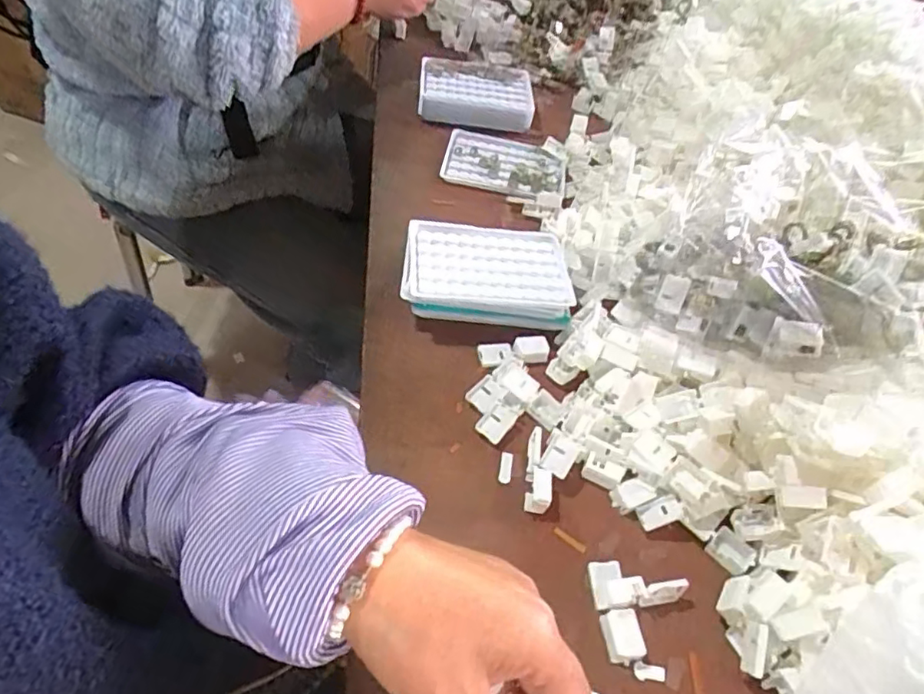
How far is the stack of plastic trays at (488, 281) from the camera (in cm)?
48.9
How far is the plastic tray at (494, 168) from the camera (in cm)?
62.9
